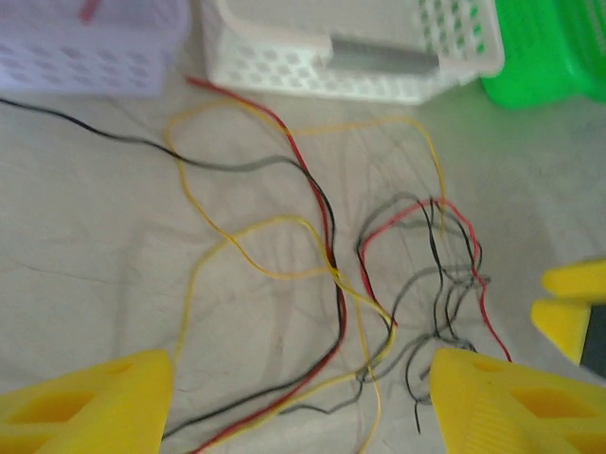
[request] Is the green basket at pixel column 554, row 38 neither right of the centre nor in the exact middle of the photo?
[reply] no
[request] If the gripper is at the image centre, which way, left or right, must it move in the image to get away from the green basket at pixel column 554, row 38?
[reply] left
